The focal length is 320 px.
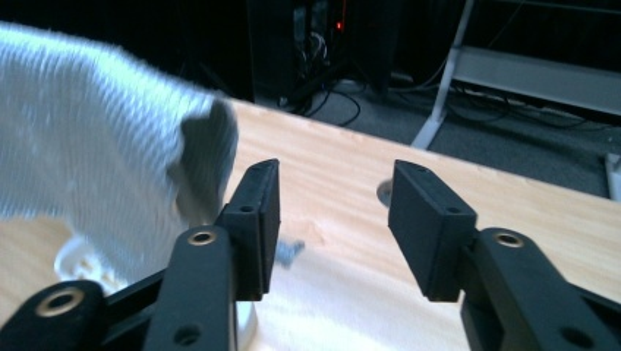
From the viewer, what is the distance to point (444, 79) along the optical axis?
140.0 cm

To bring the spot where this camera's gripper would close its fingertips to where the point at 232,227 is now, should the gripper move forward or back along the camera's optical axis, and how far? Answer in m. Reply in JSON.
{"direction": "back", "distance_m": 0.037}

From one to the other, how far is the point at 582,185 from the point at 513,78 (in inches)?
19.73

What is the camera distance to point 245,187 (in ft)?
0.292

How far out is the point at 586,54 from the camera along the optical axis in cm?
140.5

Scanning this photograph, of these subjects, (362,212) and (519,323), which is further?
(362,212)

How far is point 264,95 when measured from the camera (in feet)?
5.496

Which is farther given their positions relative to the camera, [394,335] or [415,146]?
[415,146]

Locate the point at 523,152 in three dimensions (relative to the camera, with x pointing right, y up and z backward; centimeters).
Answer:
(94.7, 9.9, -140.1)

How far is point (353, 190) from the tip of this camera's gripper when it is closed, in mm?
219

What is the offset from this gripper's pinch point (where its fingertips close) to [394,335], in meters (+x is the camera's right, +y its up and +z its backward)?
(0.049, -0.104, -0.105)

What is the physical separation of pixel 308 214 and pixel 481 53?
1346mm

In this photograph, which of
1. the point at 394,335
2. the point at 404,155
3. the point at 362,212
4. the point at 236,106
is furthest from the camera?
the point at 236,106

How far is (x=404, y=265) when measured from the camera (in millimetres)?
261

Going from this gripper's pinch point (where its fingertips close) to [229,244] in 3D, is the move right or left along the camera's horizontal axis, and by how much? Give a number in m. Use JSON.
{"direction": "left", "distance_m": 0.027}

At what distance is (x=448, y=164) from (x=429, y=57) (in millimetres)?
1622

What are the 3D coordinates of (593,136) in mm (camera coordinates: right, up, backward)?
(1330, 181, -1480)

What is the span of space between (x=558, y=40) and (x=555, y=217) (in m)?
1.576

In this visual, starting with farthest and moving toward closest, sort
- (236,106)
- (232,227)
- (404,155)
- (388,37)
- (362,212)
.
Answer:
(388,37), (236,106), (404,155), (362,212), (232,227)

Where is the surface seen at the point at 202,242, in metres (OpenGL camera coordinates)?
(-0.024, -0.015, -0.070)

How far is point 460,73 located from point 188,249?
1565 millimetres

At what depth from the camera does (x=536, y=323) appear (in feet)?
0.164

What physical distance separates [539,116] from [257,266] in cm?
198.2

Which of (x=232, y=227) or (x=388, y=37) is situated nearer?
(x=232, y=227)

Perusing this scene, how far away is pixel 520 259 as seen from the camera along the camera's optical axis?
62mm

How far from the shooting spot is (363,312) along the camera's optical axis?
0.231 meters

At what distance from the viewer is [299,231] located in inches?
11.43
